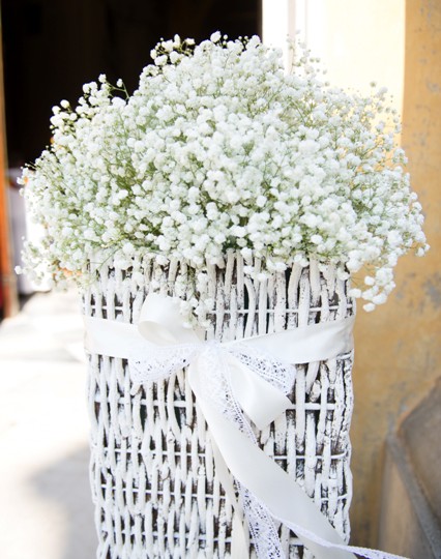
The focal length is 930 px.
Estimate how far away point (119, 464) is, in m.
1.057
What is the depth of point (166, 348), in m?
0.980
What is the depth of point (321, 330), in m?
0.986
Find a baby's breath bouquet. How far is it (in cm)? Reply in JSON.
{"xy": [225, 170], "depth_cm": 92.0}
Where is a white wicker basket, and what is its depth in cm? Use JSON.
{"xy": [174, 433], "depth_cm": 103.0}
